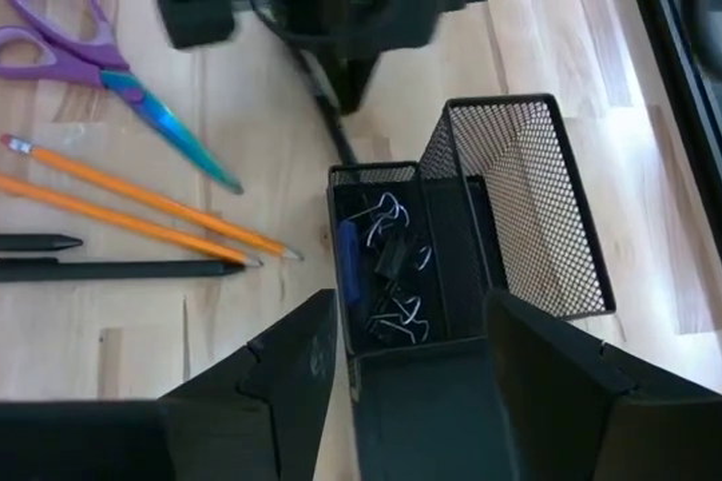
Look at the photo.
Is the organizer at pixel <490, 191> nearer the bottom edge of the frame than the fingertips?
no

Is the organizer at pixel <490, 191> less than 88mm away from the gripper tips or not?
no

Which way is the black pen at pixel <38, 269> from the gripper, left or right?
left

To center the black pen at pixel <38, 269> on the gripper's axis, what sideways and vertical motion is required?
left 19.8cm, down 4.2cm

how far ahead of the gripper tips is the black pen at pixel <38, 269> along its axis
about 11.9cm

